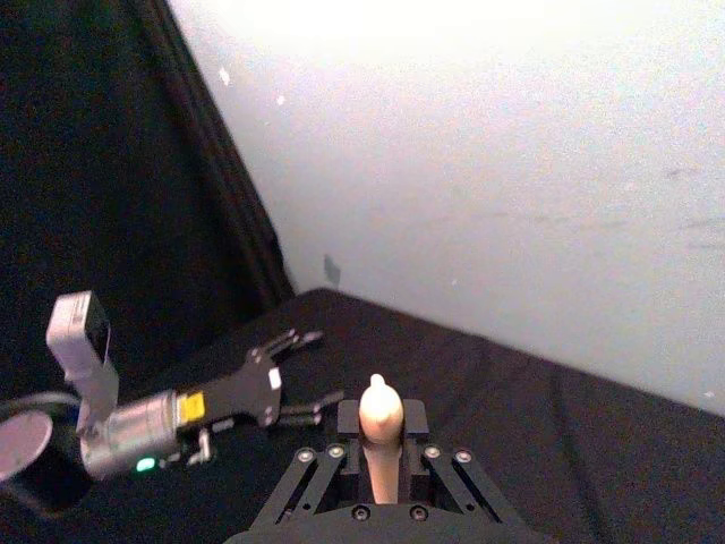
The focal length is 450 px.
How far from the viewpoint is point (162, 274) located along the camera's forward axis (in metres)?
0.948

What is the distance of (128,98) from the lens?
2.861 feet

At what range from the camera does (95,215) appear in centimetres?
86.0

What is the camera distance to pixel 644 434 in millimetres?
388

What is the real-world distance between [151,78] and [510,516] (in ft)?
3.321

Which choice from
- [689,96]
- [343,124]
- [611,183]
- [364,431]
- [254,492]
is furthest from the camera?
[343,124]

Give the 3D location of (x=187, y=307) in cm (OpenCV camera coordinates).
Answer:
(-38.3, 7.8, 98.7)

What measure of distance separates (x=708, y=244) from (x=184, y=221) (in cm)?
90.3

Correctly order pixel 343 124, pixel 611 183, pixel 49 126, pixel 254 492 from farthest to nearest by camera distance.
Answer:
pixel 49 126
pixel 343 124
pixel 254 492
pixel 611 183

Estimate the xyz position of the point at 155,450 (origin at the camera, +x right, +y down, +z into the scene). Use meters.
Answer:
(-0.177, 0.154, 0.382)

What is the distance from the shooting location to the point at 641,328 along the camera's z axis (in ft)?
1.356

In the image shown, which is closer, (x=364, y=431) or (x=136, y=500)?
(x=364, y=431)

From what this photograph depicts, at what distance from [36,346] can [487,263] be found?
0.824 metres

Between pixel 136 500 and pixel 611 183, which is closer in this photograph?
pixel 611 183

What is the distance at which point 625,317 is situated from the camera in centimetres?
42.2

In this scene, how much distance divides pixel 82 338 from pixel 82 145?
70.3 centimetres

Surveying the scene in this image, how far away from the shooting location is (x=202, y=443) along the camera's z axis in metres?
0.381

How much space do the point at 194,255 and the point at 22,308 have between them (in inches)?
12.75

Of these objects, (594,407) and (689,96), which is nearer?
(689,96)

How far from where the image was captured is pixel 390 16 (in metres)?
0.474

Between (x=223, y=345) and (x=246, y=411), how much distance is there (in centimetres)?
48.8

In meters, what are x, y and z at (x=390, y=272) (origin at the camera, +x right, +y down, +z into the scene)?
(0.048, 0.000, 0.720)

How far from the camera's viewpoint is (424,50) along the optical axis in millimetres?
460
